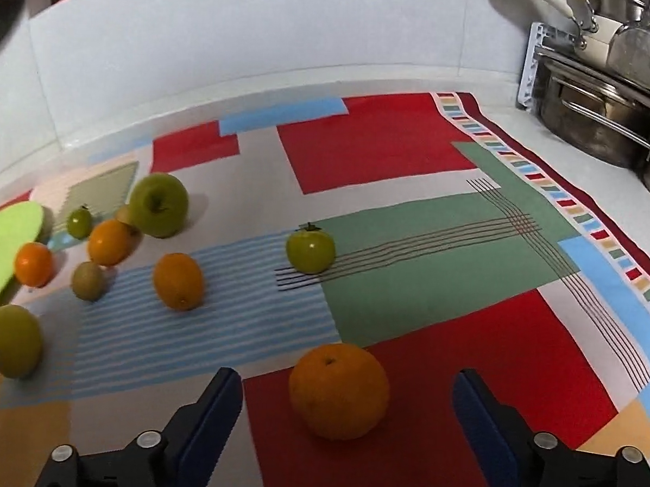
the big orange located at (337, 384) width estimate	38 millimetres
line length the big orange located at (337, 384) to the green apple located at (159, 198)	183 millimetres
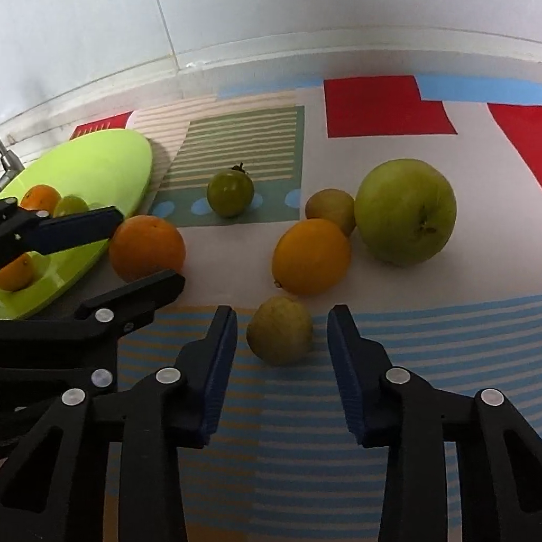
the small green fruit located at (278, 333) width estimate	26 millimetres
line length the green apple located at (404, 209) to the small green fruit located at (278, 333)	71 millimetres
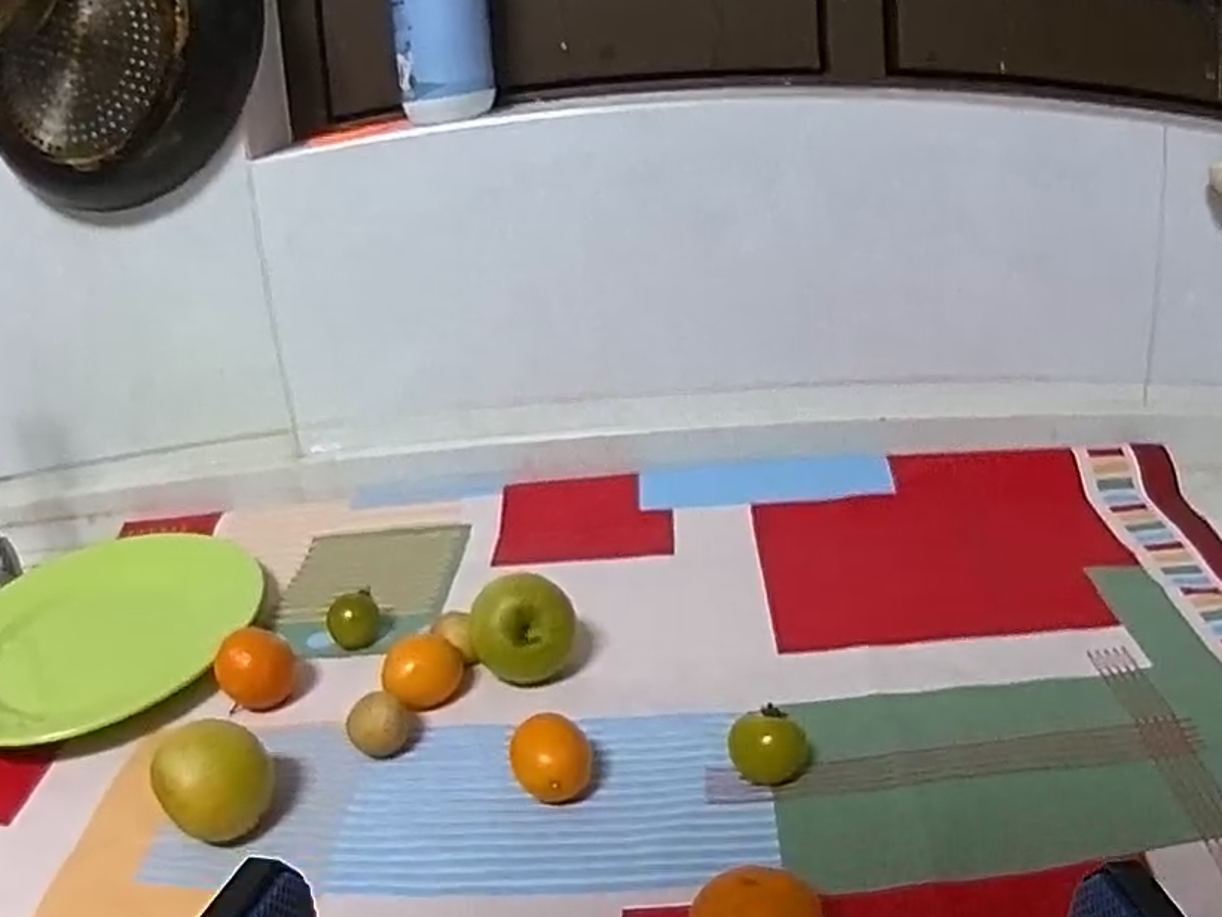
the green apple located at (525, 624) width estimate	46 millimetres
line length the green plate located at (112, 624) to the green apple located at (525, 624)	275 millimetres
